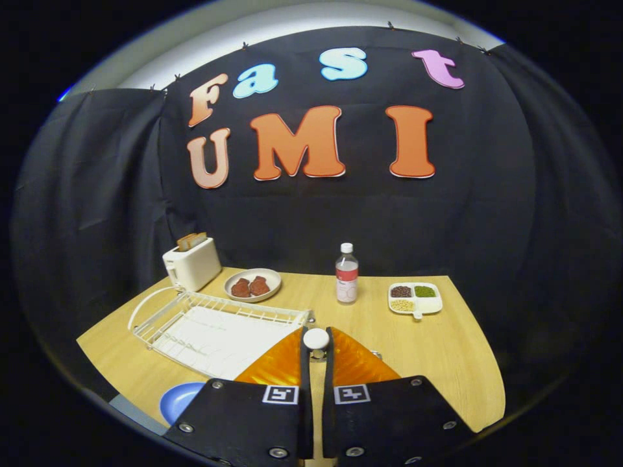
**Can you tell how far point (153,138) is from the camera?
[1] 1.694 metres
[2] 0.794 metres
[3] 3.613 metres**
2

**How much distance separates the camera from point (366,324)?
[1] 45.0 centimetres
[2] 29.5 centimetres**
1

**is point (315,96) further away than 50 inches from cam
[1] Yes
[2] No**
2

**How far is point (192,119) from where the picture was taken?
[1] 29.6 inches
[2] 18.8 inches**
1

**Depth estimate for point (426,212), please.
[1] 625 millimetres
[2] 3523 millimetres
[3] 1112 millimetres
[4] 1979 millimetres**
1

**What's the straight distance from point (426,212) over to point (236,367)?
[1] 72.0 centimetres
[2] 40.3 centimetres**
1

